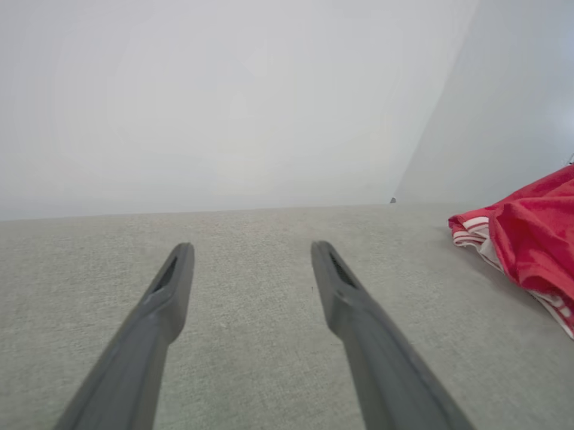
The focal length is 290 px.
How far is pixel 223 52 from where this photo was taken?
401mm

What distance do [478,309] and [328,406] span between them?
6.53 inches

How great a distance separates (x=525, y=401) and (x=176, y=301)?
0.242 meters

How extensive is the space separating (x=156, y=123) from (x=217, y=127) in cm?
9.5

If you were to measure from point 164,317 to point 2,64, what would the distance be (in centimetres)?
39.7

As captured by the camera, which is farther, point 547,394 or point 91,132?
point 91,132

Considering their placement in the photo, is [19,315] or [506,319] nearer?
[19,315]

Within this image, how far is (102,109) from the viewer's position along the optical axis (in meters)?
0.356

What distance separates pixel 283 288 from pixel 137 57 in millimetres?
338

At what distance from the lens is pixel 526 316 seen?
0.873 ft

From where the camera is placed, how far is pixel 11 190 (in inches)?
13.32

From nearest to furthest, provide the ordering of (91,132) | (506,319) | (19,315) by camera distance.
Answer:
1. (19,315)
2. (506,319)
3. (91,132)

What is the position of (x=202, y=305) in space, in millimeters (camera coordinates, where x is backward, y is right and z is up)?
(-208, -62, -66)

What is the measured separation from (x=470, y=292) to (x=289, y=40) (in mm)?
411

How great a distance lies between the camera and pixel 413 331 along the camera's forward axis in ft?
0.739

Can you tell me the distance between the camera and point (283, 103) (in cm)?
50.2

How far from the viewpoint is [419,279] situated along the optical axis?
27.7 cm

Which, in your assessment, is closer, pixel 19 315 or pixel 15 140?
pixel 19 315

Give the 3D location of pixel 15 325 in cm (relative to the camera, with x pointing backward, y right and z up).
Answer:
(-16.7, -17.5, -7.3)

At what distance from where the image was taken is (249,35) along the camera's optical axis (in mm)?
408

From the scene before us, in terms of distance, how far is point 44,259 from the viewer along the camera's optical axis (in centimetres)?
21.9

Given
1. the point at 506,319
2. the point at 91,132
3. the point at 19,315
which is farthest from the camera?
the point at 91,132

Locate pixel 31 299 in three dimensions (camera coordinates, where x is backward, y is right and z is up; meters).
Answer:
(-0.186, -0.181, -0.061)
